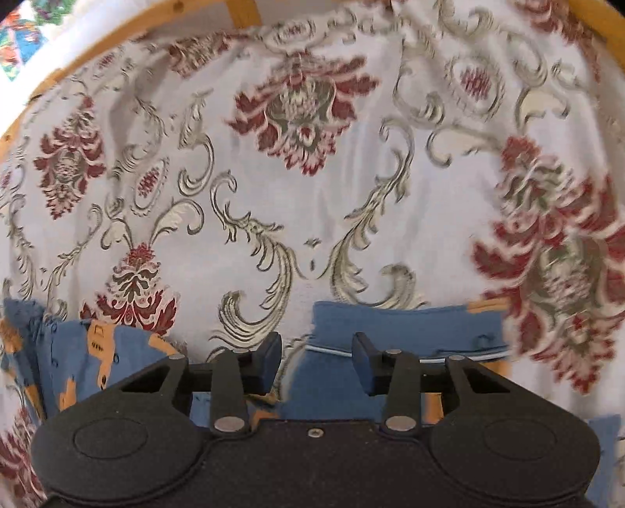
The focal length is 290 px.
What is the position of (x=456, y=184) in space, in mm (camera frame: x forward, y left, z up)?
(217, -117, 71)

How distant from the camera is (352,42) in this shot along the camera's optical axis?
0.288 metres

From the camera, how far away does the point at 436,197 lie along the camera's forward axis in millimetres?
218

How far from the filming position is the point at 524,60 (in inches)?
6.77

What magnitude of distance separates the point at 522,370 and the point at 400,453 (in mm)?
157

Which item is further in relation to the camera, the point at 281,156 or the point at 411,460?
the point at 281,156

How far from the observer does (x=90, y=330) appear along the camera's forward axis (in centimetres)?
22.3

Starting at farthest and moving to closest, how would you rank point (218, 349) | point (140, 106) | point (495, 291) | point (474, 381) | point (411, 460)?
point (140, 106), point (218, 349), point (495, 291), point (474, 381), point (411, 460)

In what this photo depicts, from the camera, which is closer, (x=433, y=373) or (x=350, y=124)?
(x=433, y=373)

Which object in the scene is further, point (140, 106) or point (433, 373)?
point (140, 106)

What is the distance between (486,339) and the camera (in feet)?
0.478

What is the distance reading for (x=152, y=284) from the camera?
25.8cm

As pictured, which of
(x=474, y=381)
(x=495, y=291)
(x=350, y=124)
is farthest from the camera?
(x=350, y=124)

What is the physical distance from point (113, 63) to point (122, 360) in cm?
45.6

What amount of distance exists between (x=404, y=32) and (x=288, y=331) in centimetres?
32.9

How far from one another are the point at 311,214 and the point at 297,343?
109mm

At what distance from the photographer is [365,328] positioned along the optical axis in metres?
0.184

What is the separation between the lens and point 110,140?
30.7 centimetres

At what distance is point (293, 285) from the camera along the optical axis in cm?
21.7

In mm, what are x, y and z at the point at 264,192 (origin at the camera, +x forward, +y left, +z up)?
(271, 49, 74)

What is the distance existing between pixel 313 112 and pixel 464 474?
29.6cm

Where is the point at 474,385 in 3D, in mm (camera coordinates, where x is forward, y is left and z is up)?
(73, -47, -34)

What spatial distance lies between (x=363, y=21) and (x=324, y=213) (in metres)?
0.310
